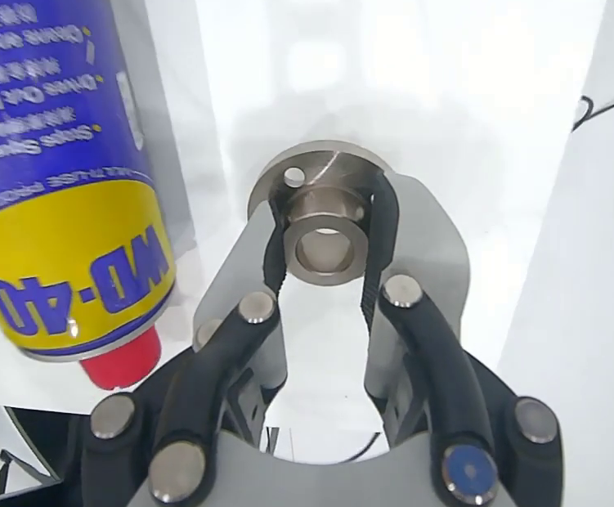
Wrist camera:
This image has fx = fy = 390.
the spot at (247, 143) or the small steel flanged bushing seen at (318, 166) in front ... small steel flanged bushing seen at (318, 166)
distance from camera to the spot at (24, 348) (m) ... 0.152
the spot at (217, 429) depth (m) ... 0.071
